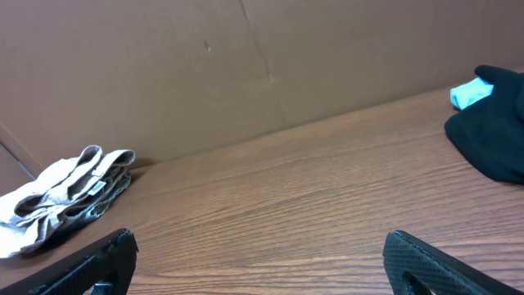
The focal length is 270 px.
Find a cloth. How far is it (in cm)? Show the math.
Position in the image: (472, 91)
Edges: (452, 102), (487, 82)
Span in the image = √((487 - 452)² + (102 - 82)²) = 40 px
Physical span ≈ 6.4 cm
Depth = focal length × physical span / span in the image = 270 × 6.4 / 40 = 43.2 cm
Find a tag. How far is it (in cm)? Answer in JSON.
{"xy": [101, 183], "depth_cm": 60.0}
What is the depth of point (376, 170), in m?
0.39
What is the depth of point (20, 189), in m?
0.63
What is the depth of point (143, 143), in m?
0.73
